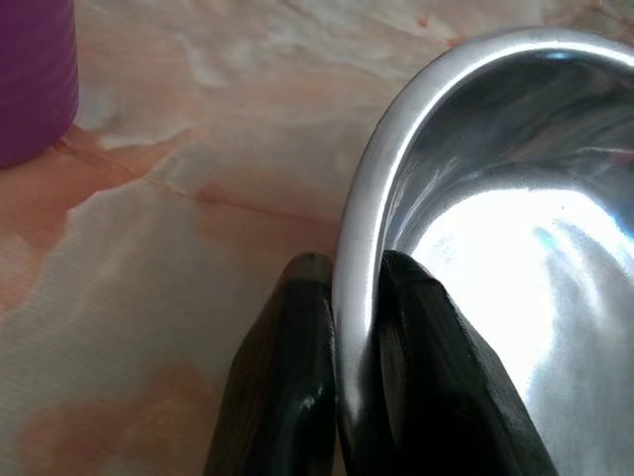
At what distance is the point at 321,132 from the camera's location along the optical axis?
0.573ft

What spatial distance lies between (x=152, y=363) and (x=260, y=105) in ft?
0.366

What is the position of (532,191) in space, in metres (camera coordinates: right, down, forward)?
(0.077, -0.018, 0.145)

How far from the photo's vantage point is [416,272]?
7.6 cm

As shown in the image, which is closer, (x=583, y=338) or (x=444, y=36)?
(x=583, y=338)

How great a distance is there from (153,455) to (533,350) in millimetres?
116

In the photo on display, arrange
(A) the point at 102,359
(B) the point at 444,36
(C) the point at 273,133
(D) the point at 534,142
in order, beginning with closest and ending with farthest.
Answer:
(A) the point at 102,359, (D) the point at 534,142, (C) the point at 273,133, (B) the point at 444,36

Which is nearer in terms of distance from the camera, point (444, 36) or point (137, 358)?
point (137, 358)

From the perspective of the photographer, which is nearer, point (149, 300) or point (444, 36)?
point (149, 300)

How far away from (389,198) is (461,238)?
0.068 m

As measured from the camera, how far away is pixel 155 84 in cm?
15.9

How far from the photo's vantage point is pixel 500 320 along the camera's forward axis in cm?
12.9

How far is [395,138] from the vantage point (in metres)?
0.081

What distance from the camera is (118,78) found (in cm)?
15.4

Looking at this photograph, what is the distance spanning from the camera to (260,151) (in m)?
0.159

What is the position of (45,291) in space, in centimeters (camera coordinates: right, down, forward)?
(-7.6, 1.4, 11.2)

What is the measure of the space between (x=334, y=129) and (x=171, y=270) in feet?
0.309

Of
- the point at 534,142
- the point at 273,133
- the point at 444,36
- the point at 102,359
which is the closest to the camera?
the point at 102,359

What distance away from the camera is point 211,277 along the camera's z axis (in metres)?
0.128

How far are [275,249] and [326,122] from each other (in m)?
0.070

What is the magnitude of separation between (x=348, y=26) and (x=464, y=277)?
16.5 centimetres

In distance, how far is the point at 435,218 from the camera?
13.5 centimetres

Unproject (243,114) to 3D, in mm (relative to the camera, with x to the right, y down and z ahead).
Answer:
(-31, -52, 166)
